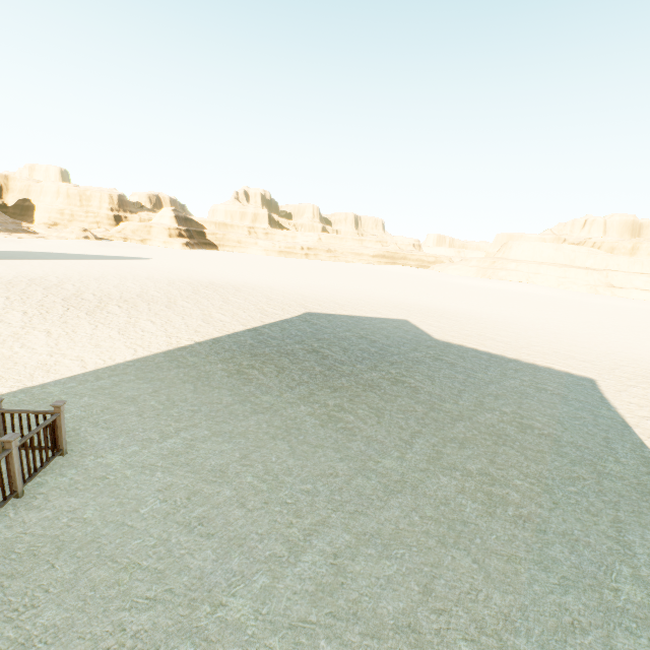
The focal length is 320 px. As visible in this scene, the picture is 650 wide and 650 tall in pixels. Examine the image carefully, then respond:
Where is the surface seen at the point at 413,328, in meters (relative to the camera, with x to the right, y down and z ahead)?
(5.23, 0.21, 19.14)

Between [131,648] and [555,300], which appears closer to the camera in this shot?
[131,648]

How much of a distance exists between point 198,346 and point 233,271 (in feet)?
97.1

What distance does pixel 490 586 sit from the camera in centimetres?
430

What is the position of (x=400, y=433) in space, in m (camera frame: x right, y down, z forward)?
(1.81, 2.59, 7.77)

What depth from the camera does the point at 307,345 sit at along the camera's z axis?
13.7 m

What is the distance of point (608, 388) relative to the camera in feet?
40.7

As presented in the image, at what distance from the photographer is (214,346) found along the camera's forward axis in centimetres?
1242

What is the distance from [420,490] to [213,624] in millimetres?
3820

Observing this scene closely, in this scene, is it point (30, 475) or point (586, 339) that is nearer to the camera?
point (30, 475)

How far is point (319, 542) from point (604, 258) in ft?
291

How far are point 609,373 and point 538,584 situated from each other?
45.8 ft

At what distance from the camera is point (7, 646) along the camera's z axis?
3201 millimetres

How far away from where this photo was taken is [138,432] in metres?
6.77

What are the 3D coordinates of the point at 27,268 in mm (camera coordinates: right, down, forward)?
(-23894, -4534, 26141)

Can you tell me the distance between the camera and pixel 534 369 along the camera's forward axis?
1381 cm

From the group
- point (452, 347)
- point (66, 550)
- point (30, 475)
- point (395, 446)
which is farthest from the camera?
point (452, 347)

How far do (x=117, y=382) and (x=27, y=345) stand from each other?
4576mm

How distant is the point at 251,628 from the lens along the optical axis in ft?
11.7

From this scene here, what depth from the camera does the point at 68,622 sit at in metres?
3.45

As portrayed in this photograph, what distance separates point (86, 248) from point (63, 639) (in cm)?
6183

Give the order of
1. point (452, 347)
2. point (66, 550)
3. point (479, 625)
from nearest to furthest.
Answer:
point (479, 625) → point (66, 550) → point (452, 347)

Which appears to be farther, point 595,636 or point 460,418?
point 460,418
